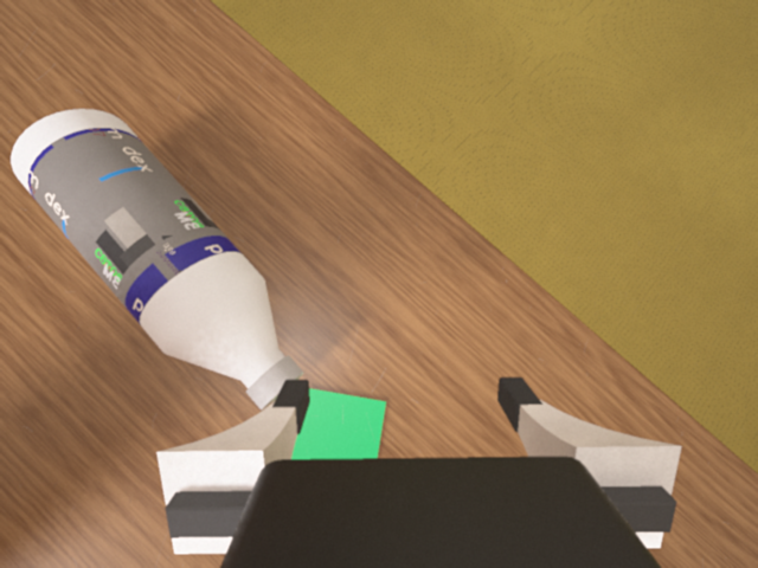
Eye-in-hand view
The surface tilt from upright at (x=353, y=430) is 90 deg.
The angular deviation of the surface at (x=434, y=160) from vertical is 90 deg.
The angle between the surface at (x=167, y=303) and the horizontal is 19 deg.
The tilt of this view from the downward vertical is 16 deg.
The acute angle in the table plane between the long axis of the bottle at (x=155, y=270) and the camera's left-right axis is 47 deg.
